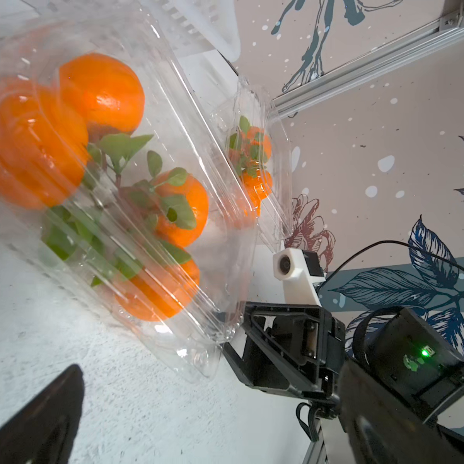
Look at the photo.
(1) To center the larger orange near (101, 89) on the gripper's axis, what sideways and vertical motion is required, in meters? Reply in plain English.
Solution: Go 0.07 m to the left and 0.09 m up.
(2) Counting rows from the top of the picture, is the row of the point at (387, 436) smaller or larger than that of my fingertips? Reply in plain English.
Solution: The row number is larger for the point at (387, 436).
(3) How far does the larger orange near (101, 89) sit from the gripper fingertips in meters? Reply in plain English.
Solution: About 0.16 m from the larger orange near (101, 89).
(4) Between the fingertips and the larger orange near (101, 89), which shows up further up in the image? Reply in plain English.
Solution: The larger orange near (101, 89) is further up in the image.
